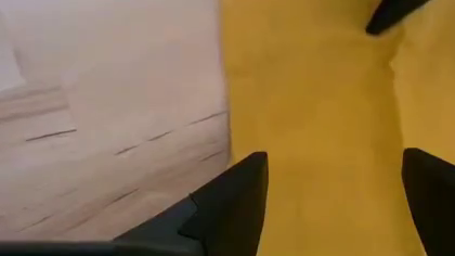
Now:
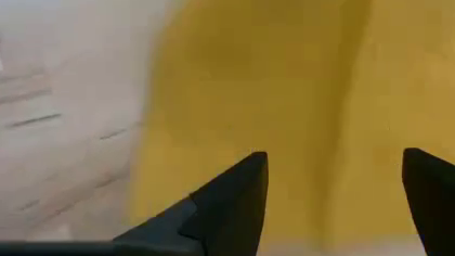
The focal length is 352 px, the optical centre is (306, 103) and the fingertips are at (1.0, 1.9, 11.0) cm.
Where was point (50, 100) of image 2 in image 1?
[66, 115]
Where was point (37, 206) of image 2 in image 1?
[48, 222]
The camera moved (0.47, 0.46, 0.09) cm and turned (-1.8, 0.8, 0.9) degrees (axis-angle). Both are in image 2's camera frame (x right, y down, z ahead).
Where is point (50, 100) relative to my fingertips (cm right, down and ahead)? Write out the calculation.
Same point in image 1: (66, 115)
Lens distortion: small
With the camera's turn undone = (66, 115) rotated by (1.8, -0.8, -0.9) degrees = (59, 108)
Parallax in x = 59 - 50 = 9 px, too small to triangulate
Depth by eye ~ 18.8 cm
Right of the camera ~ -13.9 cm
Down from the camera ~ -0.2 cm
Offset = (right, down, depth) - fingertips = (-13.9, -0.2, 18.8) - (1.0, 1.9, 11.0) = (-14.9, -2.1, 7.8) cm
Between the fingers? no
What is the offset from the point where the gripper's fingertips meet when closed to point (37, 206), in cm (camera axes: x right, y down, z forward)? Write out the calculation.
Same point in image 1: (48, 222)
Lens distortion: small
With the camera's turn undone = (48, 222) rotated by (1.8, -0.8, -0.9) degrees = (45, 215)
Parallax in y = 215 - 206 = 9 px, too small to triangulate
Depth by eye ~ 17.6 cm
Right of the camera ~ -13.6 cm
Down from the camera ~ 5.2 cm
Offset = (right, down, depth) - fingertips = (-13.6, 5.2, 17.6) - (1.0, 1.9, 11.0) = (-14.6, 3.3, 6.6) cm
Between the fingers? no
